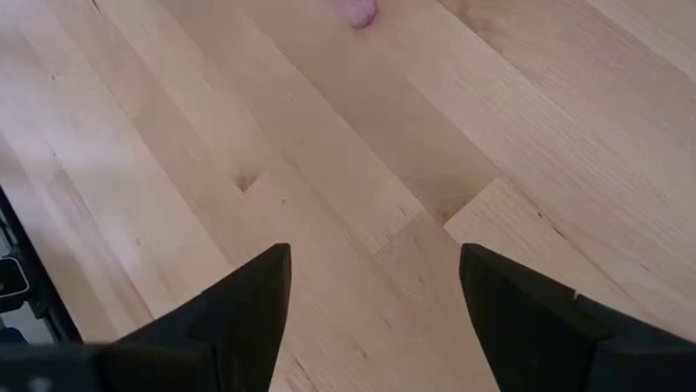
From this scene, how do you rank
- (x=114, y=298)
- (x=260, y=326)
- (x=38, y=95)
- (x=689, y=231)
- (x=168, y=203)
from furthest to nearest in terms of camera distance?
(x=38, y=95), (x=114, y=298), (x=168, y=203), (x=689, y=231), (x=260, y=326)

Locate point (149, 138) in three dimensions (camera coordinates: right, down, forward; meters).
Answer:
(-0.171, -0.050, 0.327)

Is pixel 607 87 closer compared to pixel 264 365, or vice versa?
pixel 264 365

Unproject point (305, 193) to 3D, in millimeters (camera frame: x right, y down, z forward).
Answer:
(-29, -2, 269)

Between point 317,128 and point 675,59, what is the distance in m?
0.200

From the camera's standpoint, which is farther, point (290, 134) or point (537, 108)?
point (290, 134)

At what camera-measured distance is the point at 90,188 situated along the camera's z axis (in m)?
0.356

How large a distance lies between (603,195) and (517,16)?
0.362 ft

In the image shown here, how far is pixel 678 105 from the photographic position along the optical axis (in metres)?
0.190

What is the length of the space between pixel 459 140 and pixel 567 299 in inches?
6.67

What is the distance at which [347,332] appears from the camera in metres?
0.256

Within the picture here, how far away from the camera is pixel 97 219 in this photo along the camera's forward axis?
35.2 cm

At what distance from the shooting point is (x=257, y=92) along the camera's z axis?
285 millimetres

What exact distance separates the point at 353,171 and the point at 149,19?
23.6 cm

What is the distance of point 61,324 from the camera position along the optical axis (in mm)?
368

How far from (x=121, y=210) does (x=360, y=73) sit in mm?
246

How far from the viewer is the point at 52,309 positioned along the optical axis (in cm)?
37.2

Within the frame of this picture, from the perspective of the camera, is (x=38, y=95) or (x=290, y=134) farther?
(x=38, y=95)

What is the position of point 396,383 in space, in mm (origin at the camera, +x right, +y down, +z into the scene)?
(31, 118, 244)

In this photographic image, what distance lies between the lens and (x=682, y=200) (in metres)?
0.190

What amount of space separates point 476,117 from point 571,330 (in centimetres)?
18.1

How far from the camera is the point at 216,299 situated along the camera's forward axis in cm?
7.0

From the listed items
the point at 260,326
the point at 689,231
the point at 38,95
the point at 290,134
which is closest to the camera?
the point at 260,326
